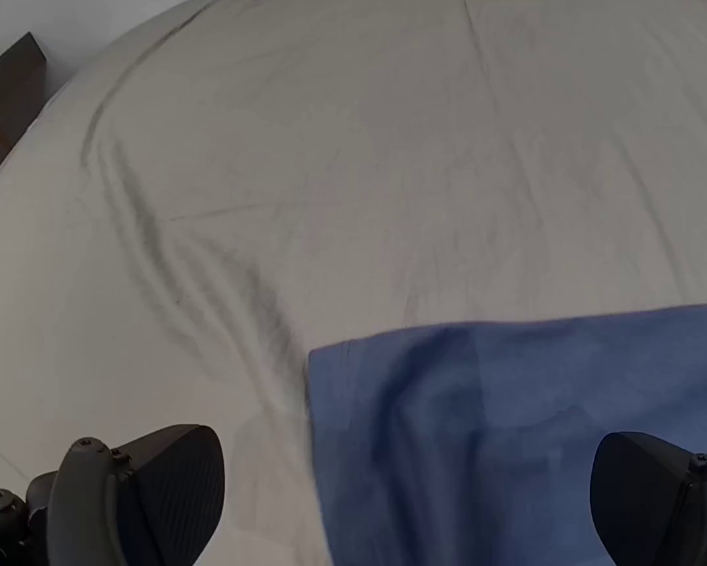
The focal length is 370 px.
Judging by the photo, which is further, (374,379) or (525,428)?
(374,379)

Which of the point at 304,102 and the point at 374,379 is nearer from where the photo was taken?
the point at 374,379

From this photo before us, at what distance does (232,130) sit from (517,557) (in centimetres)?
34.3

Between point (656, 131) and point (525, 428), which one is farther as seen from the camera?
point (656, 131)

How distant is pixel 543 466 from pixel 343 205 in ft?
0.552

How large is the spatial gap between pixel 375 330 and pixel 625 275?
123 mm

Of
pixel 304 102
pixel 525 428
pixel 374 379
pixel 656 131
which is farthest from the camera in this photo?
pixel 304 102

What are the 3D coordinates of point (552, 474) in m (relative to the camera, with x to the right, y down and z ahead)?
(0.071, 0.074, 0.115)

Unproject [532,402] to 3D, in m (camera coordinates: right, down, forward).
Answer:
(0.069, 0.049, 0.131)

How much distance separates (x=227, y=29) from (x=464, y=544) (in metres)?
0.676

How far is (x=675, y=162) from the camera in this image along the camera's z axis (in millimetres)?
165

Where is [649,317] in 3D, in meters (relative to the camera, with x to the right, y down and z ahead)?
(0.130, 0.018, 0.130)

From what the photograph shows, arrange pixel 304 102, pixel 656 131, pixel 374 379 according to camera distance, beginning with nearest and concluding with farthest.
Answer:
pixel 374 379 → pixel 656 131 → pixel 304 102

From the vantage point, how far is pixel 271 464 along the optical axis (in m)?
0.150

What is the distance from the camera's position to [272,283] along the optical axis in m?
0.198

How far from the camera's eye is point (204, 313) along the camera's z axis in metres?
0.201

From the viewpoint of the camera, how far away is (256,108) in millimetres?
306

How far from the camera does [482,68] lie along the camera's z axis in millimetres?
258

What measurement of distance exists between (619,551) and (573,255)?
0.446 ft

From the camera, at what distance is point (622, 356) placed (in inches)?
4.98

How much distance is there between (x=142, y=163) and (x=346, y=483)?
332mm

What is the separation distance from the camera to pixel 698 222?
5.61 inches

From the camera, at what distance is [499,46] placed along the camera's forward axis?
0.273 metres
